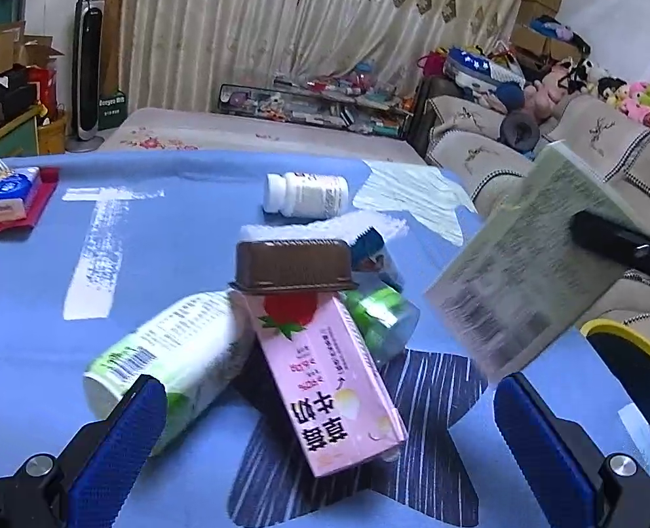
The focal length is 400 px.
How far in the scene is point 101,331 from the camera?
252mm

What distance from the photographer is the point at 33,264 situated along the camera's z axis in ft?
0.928

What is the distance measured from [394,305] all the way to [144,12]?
9.361 feet

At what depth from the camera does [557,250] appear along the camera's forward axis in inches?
6.91

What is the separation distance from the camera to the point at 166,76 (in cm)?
245.1

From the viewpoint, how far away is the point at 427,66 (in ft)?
8.274

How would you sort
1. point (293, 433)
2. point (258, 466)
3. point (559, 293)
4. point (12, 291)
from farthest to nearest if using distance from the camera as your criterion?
point (12, 291)
point (293, 433)
point (258, 466)
point (559, 293)

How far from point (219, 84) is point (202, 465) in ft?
9.283

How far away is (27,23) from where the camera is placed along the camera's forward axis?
1.521m

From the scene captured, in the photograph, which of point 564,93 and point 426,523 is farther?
point 564,93

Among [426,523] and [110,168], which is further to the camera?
[110,168]

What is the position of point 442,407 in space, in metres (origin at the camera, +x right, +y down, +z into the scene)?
(0.084, 0.102, 0.266)

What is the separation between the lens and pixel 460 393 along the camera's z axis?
0.913ft

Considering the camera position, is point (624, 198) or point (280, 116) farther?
point (280, 116)

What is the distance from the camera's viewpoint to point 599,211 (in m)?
0.158

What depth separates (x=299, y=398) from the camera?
0.656ft

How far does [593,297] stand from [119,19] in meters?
2.988

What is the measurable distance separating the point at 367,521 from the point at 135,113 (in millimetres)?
2543

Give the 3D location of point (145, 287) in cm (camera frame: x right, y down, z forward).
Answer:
(-14.2, 1.8, 29.8)

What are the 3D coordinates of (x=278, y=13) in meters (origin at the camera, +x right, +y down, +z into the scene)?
(-0.325, -1.735, 2.391)

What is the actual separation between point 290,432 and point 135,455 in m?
0.153

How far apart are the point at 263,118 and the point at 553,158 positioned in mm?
2460

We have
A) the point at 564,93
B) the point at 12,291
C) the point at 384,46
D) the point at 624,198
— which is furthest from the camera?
the point at 384,46
